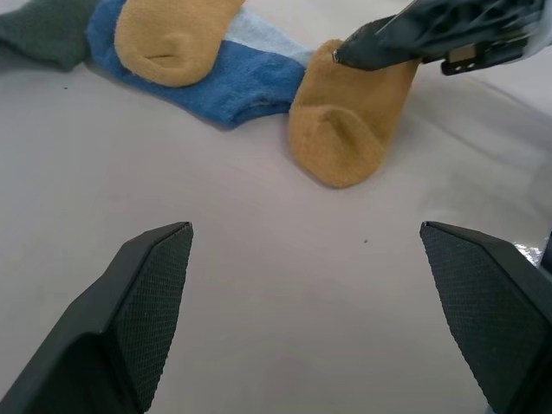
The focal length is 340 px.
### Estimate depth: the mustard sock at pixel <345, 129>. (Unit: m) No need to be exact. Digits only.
0.22

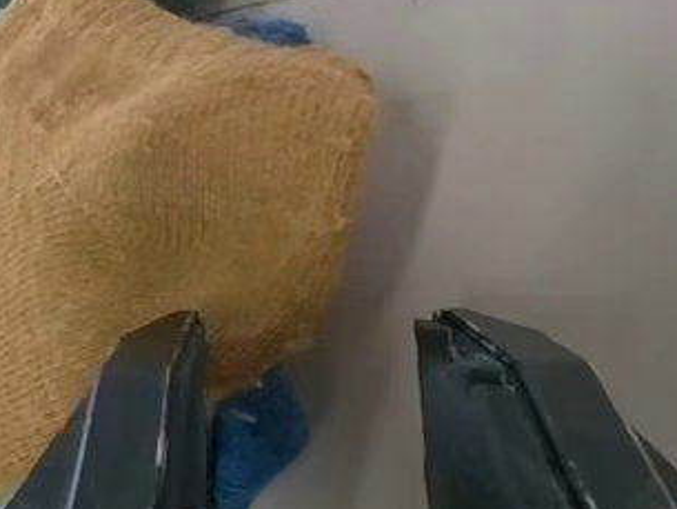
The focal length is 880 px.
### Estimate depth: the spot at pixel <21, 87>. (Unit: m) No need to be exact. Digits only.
0.13

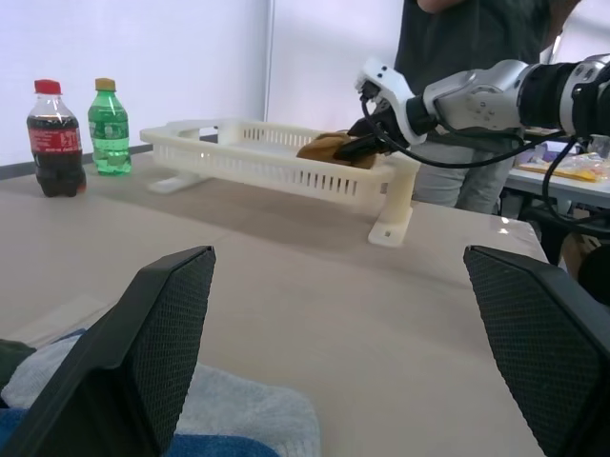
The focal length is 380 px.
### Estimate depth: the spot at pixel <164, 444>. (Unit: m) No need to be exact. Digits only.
0.07

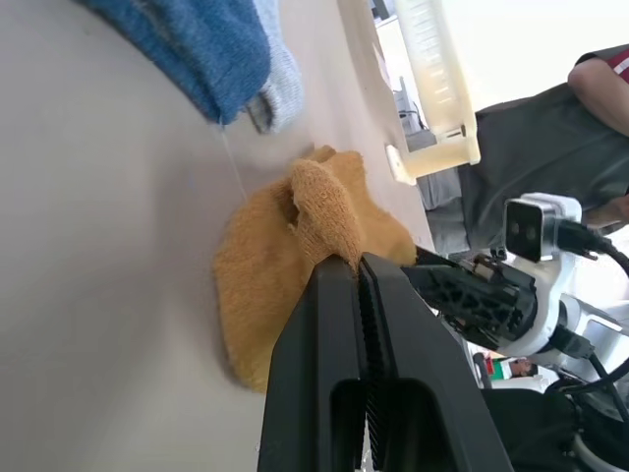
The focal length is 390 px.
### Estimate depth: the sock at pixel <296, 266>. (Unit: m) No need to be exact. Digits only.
0.12

